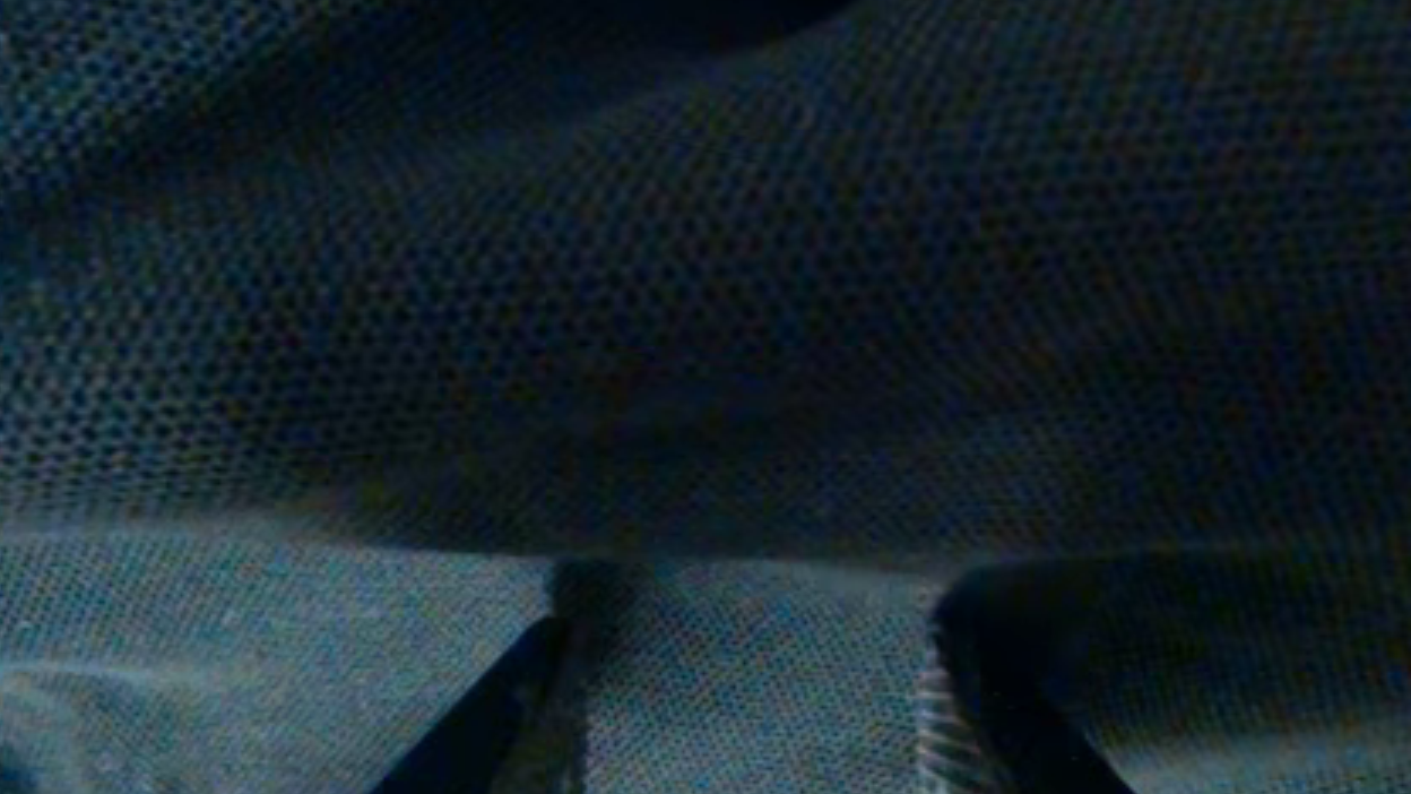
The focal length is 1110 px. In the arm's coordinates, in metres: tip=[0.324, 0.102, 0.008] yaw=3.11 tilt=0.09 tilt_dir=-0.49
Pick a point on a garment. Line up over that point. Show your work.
Garment: pixel (615, 191)
Where the gripper would land: (758, 650)
Offset right in the picture ≈ -0.008 m
Offset up in the picture ≈ 0.048 m
Picture right, in the arm's axes = (cos(yaw), sin(yaw)) = (cos(3.11), sin(3.11)) = (-1.000, 0.032)
Picture up, in the arm's axes = (-sin(yaw), cos(yaw)) = (-0.032, -1.000)
Move = offset right × picture right + offset up × picture up = -0.008 × (-1.000, 0.032) + 0.048 × (-0.032, -1.000) = (0.006, -0.048) m
Target = tip + move = (0.324, 0.102) + (0.006, -0.048) = (0.330, 0.054) m
Distance to move = √(0.006² + (-0.048)²) = 0.048 m
Already lined up (within 0.02 m)? 0.048 ≥ 0.02, so no
